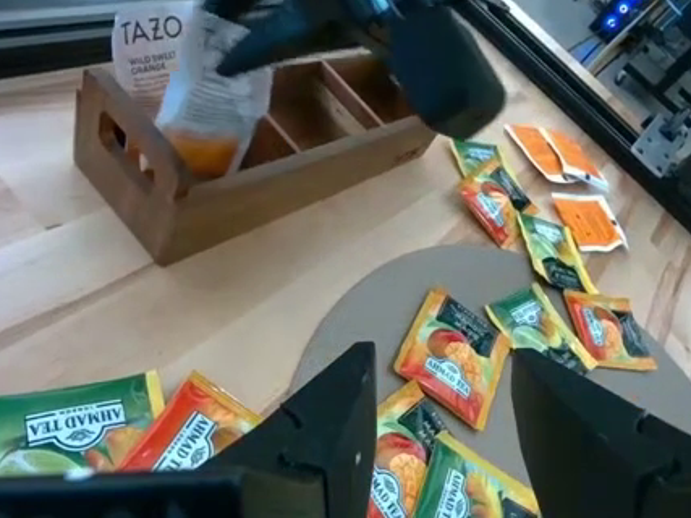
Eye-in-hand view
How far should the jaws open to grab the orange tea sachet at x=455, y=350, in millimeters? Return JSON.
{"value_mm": 64}
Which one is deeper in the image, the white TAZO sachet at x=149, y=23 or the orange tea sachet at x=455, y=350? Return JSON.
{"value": "orange tea sachet"}
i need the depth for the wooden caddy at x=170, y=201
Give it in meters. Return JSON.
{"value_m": 0.235}
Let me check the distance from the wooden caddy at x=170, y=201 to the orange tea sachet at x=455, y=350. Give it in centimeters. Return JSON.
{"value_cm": 18.1}
